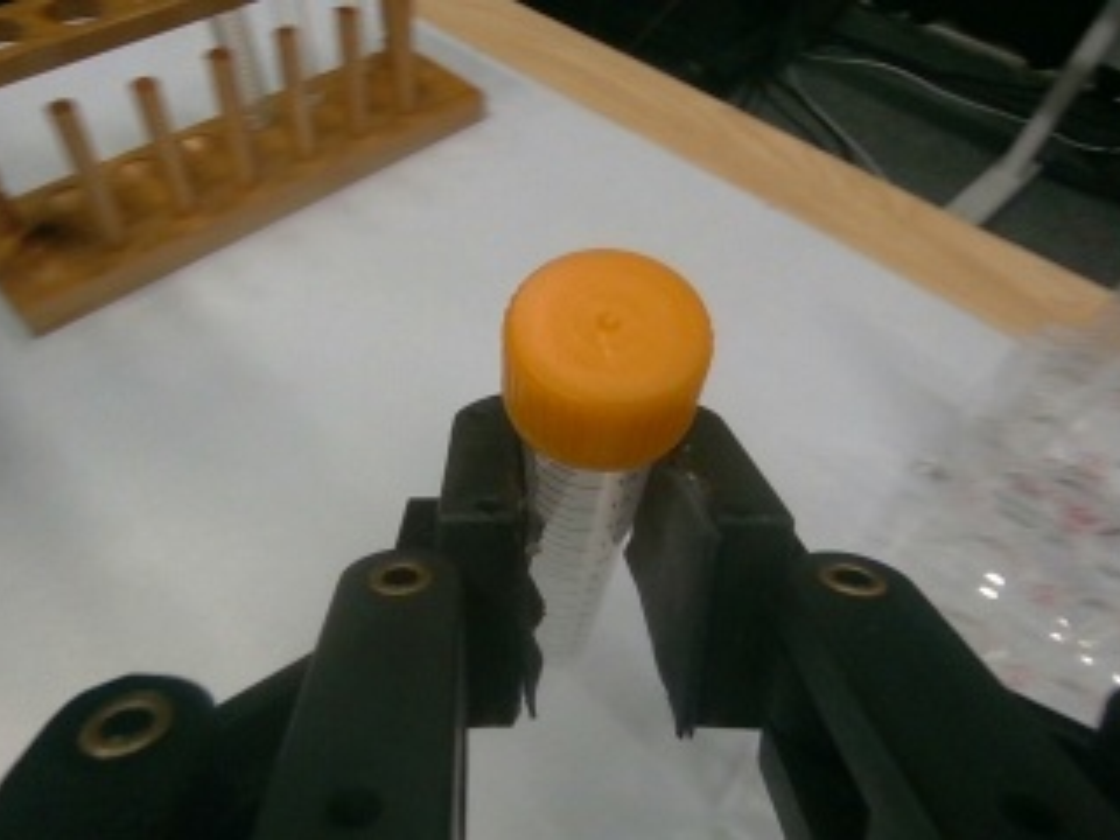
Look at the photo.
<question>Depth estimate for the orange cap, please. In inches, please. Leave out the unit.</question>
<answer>2.6</answer>
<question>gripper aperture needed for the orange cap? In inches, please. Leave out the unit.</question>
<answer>0.7</answer>
